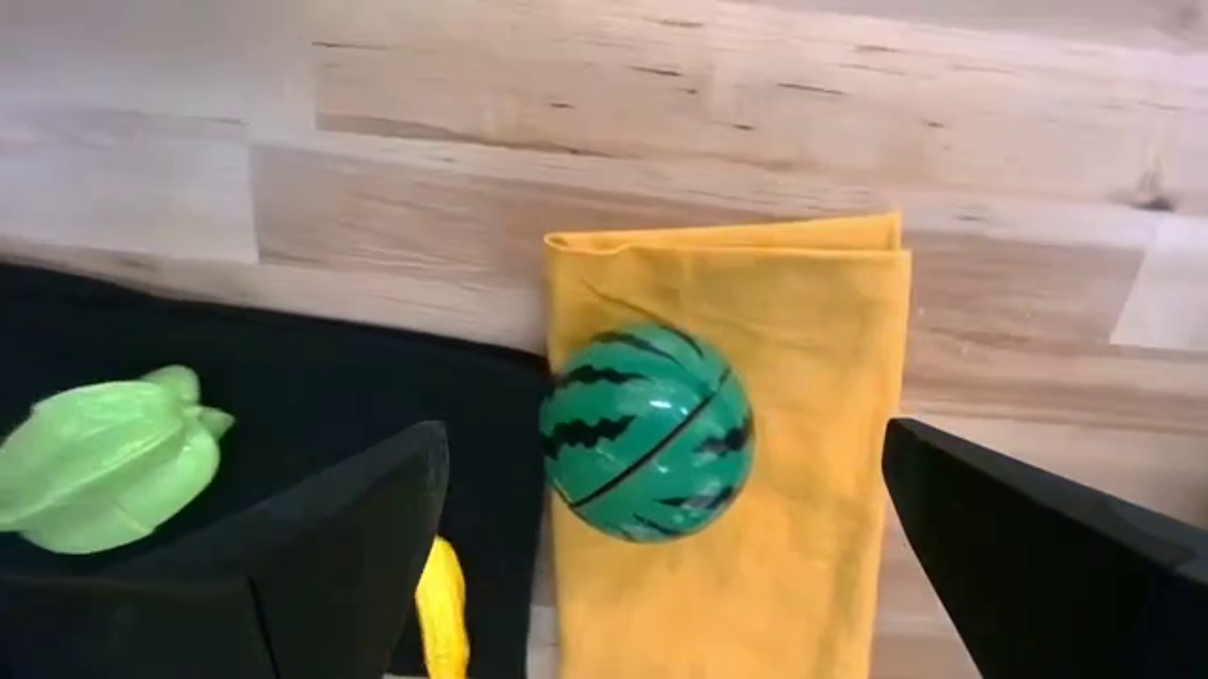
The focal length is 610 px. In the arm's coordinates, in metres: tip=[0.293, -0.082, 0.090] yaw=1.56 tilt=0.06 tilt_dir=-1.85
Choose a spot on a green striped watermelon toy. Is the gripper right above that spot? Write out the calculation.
Green striped watermelon toy: pixel (648, 425)
Spot straight below the gripper: (668, 335)
Offset right in the picture: about -0.005 m
Offset up in the picture: about -0.016 m
Picture right, in the arm's axes = (cos(yaw), sin(yaw)) = (cos(1.56), sin(1.56)) = (0.011, 1.000)
Picture up, in the arm's axes = (-sin(yaw), cos(yaw)) = (-1.000, 0.011)
Move = offset right * picture right + offset up * picture up = -0.005 * (0.011, 1.000) + (-0.016) * (-1.000, 0.011) = (0.016, -0.005) m
New position = tip + move = (0.293, -0.082) + (0.016, -0.005) = (0.309, -0.087) m
Length of the move = sqrt(0.016^2 + (-0.005)^2) = 0.017 m
Lined up (within 0.02 m)? 0.017 < 0.02, so yes
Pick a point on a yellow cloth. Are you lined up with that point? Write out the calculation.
Yellow cloth: pixel (737, 602)
Spot straight below the gripper: (668, 335)
Offset right in the picture: about 0.030 m
Offset up in the picture: about -0.115 m
Picture right, in the arm's axes = (cos(yaw), sin(yaw)) = (cos(1.56), sin(1.56)) = (0.011, 1.000)
Picture up, in the arm's axes = (-sin(yaw), cos(yaw)) = (-1.000, 0.011)
Move = offset right * picture right + offset up * picture up = 0.030 * (0.011, 1.000) + (-0.115) * (-1.000, 0.011) = (0.115, 0.029) m
New position = tip + move = (0.293, -0.082) + (0.115, 0.029) = (0.408, -0.053) m
Length of the move = sqrt(0.115^2 + 0.029^2) = 0.119 m
Lined up (within 0.02 m)? 0.119 >= 0.02, so no
